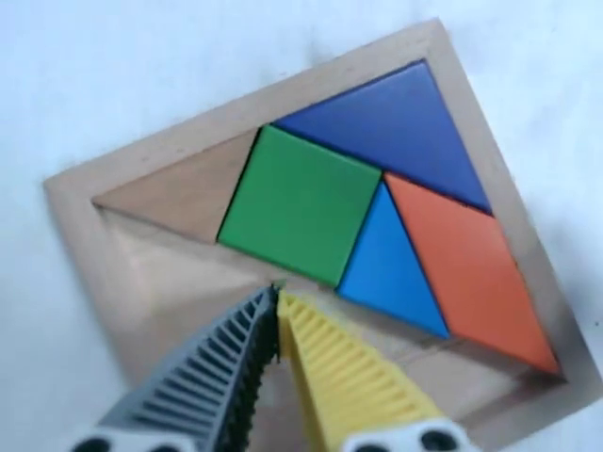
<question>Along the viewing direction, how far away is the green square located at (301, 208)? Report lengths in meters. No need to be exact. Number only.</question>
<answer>0.12</answer>
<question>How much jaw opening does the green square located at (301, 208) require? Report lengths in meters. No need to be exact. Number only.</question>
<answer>0.04</answer>
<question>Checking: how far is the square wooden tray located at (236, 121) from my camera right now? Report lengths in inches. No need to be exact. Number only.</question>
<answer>5</answer>
